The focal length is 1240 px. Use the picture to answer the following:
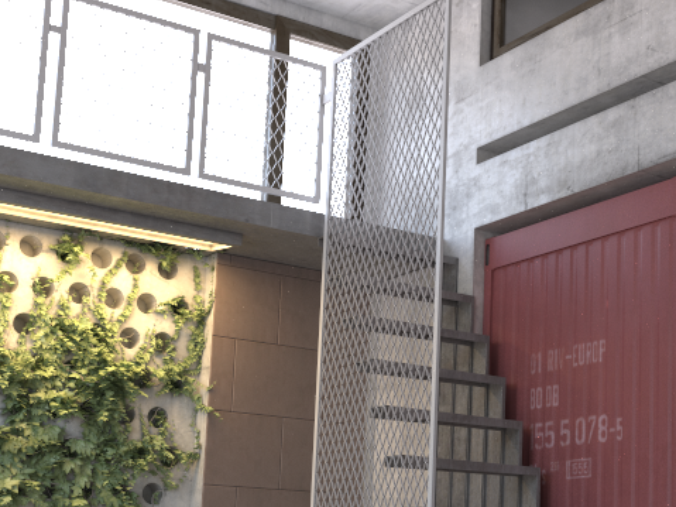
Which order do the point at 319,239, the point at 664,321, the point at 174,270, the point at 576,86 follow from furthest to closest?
the point at 174,270 → the point at 319,239 → the point at 576,86 → the point at 664,321

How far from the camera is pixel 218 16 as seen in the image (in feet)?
30.3

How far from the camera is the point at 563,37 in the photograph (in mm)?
7761

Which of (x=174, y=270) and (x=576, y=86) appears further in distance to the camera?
(x=174, y=270)

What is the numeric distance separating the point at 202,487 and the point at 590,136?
3.41m

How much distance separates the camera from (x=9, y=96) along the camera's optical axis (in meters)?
8.37

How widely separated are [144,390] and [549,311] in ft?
9.06

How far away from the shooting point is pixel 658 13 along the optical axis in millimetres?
7008

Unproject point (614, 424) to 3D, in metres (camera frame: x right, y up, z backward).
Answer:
(1.57, -0.97, -6.89)

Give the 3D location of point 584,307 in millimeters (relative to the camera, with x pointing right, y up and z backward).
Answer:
(1475, -316, -7307)

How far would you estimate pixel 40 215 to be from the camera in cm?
793

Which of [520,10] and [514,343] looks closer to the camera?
[514,343]

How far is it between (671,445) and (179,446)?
11.4 ft

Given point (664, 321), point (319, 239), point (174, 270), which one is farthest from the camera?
point (174, 270)

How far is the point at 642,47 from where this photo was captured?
7.07m

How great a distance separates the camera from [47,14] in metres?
7.49

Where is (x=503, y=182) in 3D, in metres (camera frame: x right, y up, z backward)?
(1.08, 0.46, -8.08)

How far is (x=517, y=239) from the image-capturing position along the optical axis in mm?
7994

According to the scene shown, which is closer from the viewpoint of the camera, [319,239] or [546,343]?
[546,343]

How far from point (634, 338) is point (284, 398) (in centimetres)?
277

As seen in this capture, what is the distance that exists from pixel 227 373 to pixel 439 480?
63.5 inches

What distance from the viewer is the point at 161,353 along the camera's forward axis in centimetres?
849

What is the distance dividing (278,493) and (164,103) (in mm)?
2806
